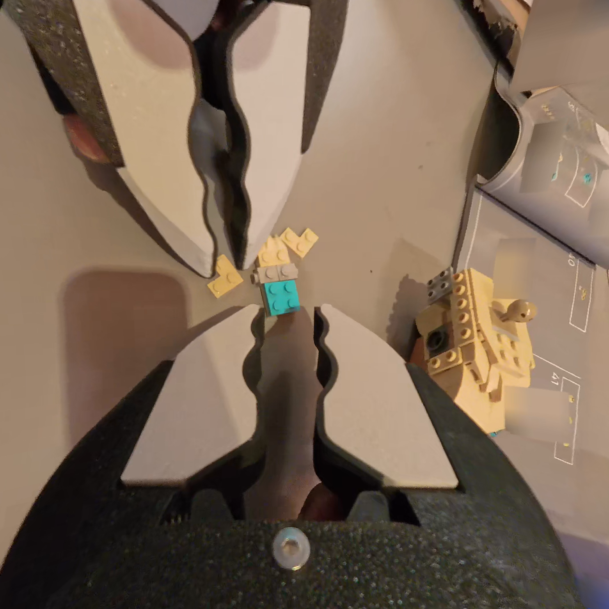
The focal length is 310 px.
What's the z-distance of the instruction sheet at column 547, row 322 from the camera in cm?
22.8 centimeters
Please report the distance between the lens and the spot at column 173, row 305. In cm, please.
14.2 centimeters
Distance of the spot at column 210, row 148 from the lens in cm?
16.7 centimeters
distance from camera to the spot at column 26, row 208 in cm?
12.9 centimeters
